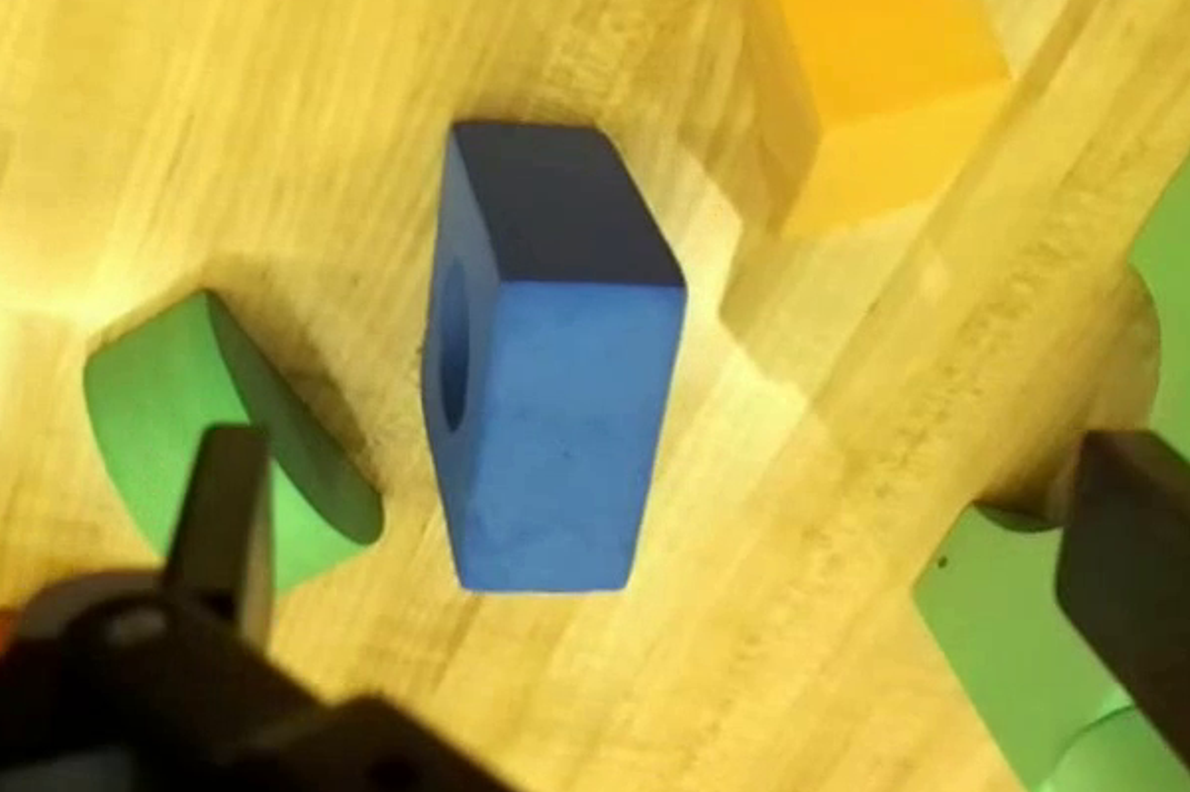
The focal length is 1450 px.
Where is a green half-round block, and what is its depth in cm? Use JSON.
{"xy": [181, 375], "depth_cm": 33.3}
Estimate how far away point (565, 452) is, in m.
0.28
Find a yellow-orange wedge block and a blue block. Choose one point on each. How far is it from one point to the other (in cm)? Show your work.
Yellow-orange wedge block: pixel (876, 48), depth ≈ 28.5 cm
Blue block: pixel (559, 292), depth ≈ 26.7 cm
Gap across the image ≈ 8.0 cm
Depth gap = 28.5 − 26.7 = 1.8 cm
Straight-line distance = √(gap across the image² + depth gap²) = √(8.0² + 1.8²) = 8.2 cm
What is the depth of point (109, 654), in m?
0.11
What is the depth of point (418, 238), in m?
0.35
